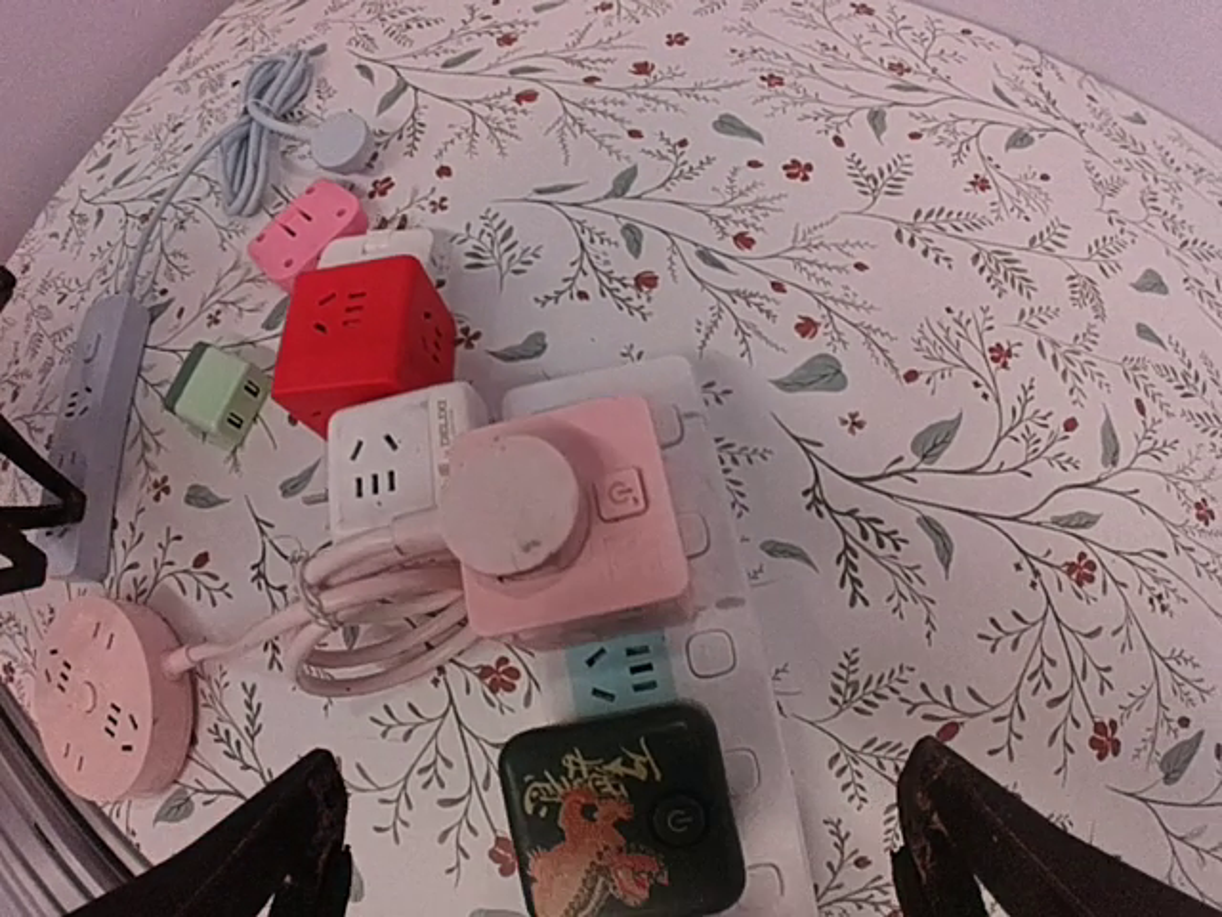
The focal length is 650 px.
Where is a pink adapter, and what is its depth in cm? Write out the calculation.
Pixel: (558, 514)
Edge pixels: (455, 555), (670, 503)
Size in pixels = sqrt((670 - 455)^2 + (555 - 503)^2) = 221 px
Physical size: about 5.6 cm
Distance = focal length * physical size / size in pixels = 650 * 5.6 / 221 = 16.5 cm
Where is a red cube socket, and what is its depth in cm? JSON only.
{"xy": [371, 325], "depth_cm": 23.5}
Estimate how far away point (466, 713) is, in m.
0.239
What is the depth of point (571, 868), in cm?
13.8
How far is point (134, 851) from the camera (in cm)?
22.2
